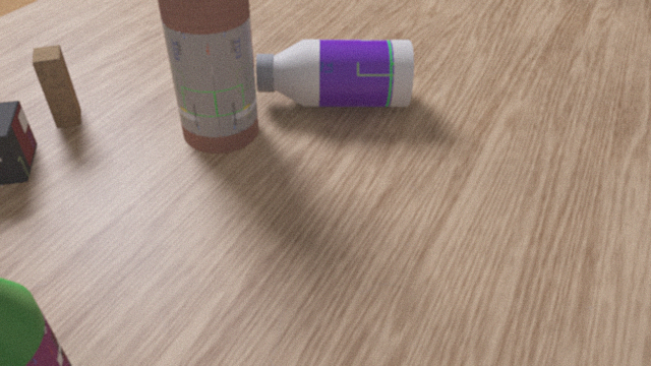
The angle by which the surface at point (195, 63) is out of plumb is 0°.
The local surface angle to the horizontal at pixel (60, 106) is 90°.
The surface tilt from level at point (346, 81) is 73°.
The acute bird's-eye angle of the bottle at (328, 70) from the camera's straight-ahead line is 88°.
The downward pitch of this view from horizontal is 42°.
